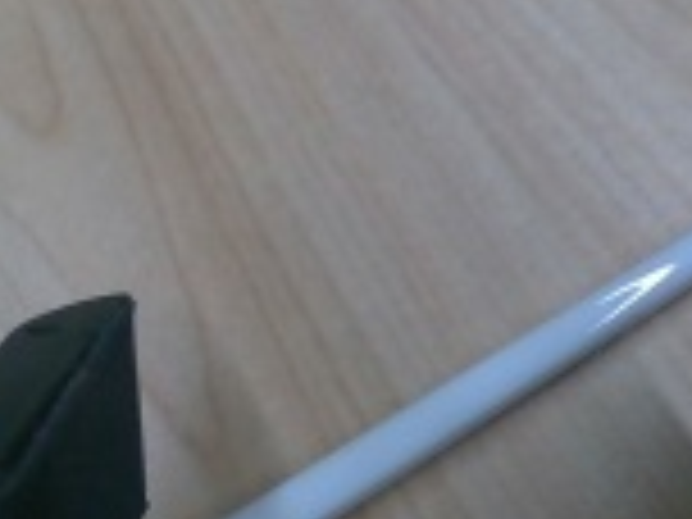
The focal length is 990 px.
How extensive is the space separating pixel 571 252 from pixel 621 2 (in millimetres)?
38

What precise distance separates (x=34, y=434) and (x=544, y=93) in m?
0.084

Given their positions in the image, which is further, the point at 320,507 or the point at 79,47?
the point at 79,47

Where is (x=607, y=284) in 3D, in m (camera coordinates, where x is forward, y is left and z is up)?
(0.120, -0.032, -0.003)

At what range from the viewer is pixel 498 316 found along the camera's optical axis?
11.9 centimetres

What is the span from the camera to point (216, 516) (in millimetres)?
111

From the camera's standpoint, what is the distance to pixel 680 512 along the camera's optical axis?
0.109m

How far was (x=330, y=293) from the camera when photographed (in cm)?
12.0

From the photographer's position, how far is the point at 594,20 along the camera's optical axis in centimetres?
13.4

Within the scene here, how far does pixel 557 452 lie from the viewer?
0.112 meters

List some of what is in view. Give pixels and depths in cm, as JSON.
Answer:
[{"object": "single white chopstick", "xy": [689, 275], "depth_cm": 11.9}]

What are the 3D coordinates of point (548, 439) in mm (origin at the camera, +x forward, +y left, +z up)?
(113, -23, -21)

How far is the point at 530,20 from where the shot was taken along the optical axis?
0.134 m

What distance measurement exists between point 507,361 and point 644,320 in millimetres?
18

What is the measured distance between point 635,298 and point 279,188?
0.150ft

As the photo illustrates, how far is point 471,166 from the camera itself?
12.6 centimetres
